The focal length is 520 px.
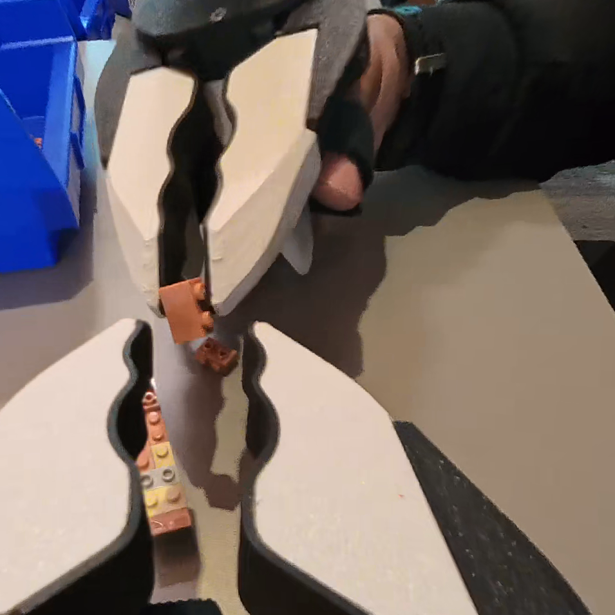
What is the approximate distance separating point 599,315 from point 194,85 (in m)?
0.216

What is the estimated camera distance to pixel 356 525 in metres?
0.074

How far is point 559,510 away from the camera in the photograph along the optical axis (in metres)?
0.204

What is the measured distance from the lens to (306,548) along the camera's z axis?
6.8 centimetres

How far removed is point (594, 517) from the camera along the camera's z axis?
0.668 ft

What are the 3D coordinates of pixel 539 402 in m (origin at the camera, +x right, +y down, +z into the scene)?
(0.094, 0.042, 0.240)

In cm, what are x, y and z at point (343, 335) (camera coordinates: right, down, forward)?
(1.5, 1.5, 25.7)

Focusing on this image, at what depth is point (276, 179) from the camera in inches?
5.84

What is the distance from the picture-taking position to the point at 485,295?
0.286 m

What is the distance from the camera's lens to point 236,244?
0.143 meters

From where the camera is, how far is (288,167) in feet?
0.492

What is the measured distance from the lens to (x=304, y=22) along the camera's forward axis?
0.580 ft

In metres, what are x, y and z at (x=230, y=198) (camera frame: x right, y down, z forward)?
(-0.022, -0.030, 0.146)
